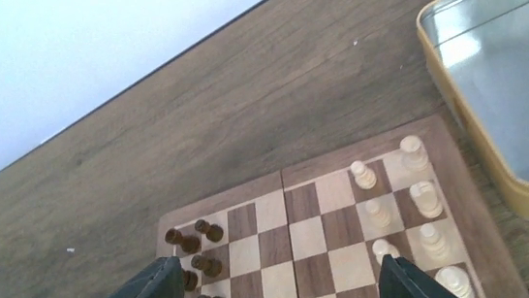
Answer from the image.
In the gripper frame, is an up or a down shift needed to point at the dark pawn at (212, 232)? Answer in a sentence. In the end effector's frame, pointing straight at the dark pawn at (212, 232) requires the gripper to move down.
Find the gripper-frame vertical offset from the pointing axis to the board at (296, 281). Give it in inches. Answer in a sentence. The up/down move of the end effector in its own frame that lines it up with the board at (296, 281) is 5.7 in down.
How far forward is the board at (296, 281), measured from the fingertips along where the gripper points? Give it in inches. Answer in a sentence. Projected onto the approach axis, the distance from the fingertips to the board at (296, 281) comes to 5.7 in.
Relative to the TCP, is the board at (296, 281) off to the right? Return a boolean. True
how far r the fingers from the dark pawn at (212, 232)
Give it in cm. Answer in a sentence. The dark pawn at (212, 232) lies roughly 25.1 cm from the fingertips.
